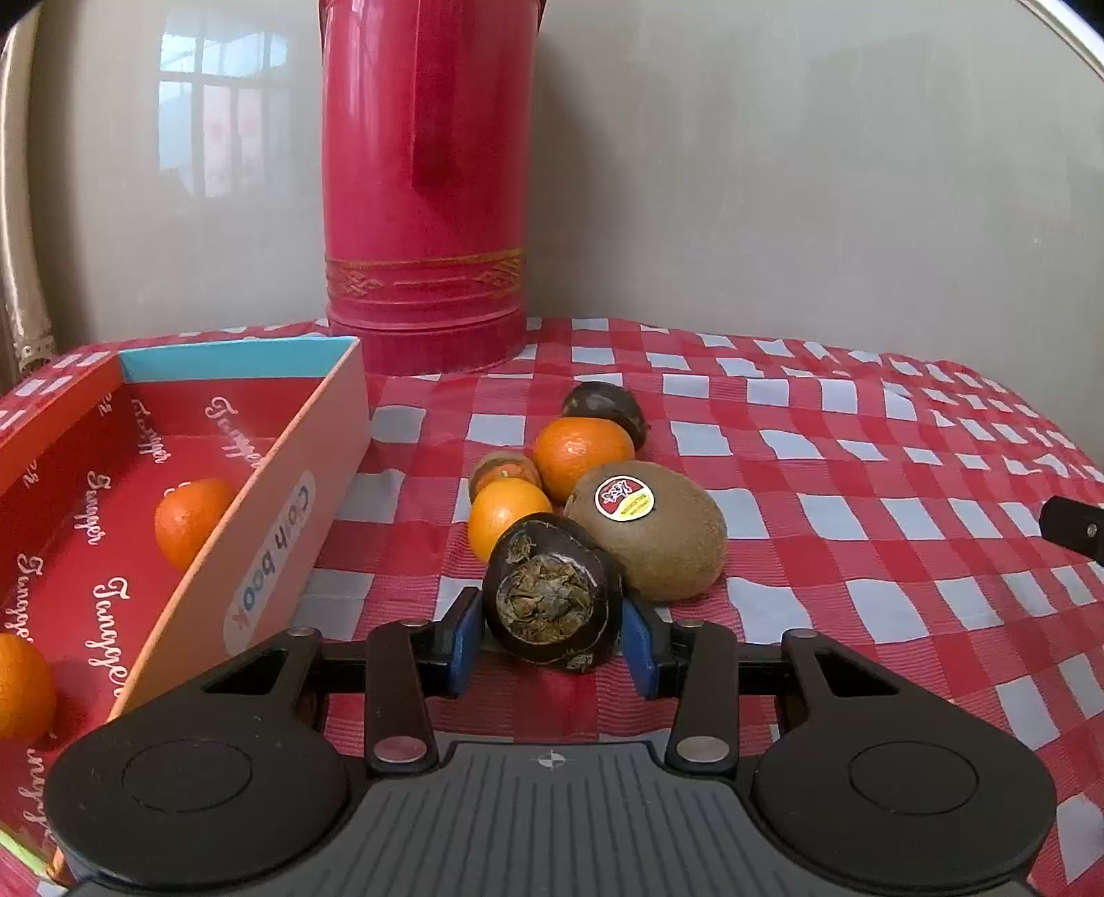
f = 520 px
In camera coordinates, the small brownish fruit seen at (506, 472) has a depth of 19.5 centimetres.
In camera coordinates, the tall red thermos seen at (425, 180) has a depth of 25.2 centimetres.
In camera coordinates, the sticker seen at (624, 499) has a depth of 16.1 centimetres.
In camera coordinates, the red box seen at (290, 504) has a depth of 15.7 centimetres.
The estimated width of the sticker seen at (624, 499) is 1.9 centimetres.
